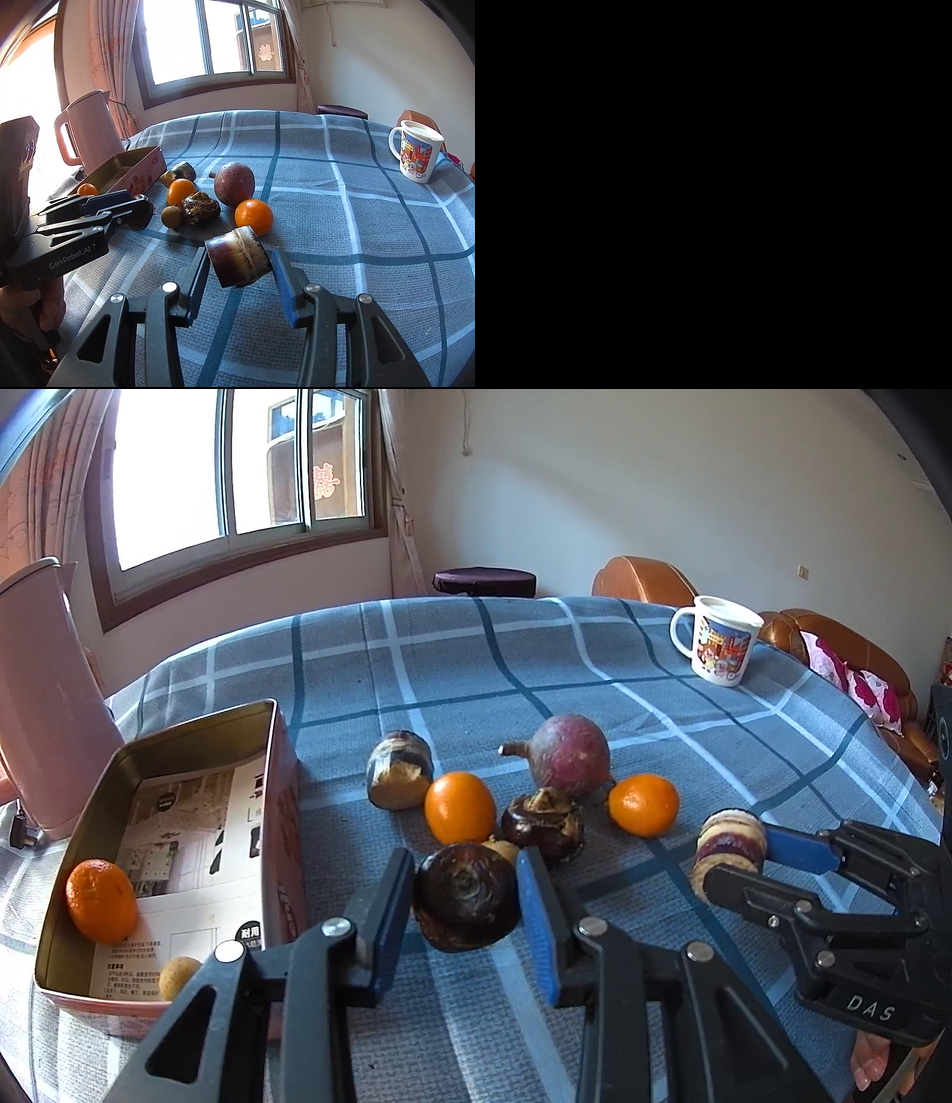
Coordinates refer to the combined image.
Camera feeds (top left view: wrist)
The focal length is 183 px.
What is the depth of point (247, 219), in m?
0.17
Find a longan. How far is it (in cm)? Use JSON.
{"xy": [171, 217], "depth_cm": 19.2}
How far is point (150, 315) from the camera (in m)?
0.05
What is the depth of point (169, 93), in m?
1.05
